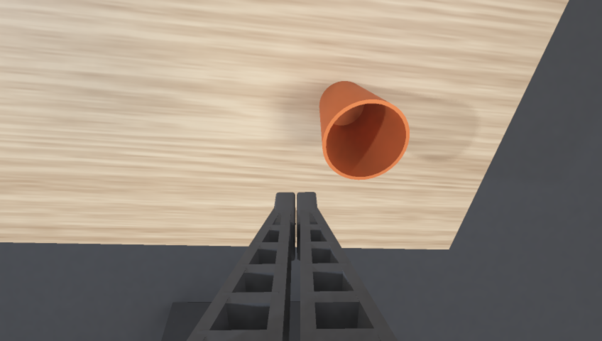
Of the two, the cup at pixel (360, 131) and the spot at pixel (79, 271), the one nearest the camera is the cup at pixel (360, 131).
Between the spot at pixel (62, 11) and the spot at pixel (517, 305), the nearer to the camera turns out to be the spot at pixel (62, 11).
Measured in 3D, the distance from the cup at pixel (360, 131) to the spot at pixel (157, 168) is 0.23 m.
Checking the spot at pixel (157, 168) against the spot at pixel (561, 274), the farther from the camera turns out to be the spot at pixel (561, 274).
The spot at pixel (76, 332) appears at a camera distance of 1.52 m.
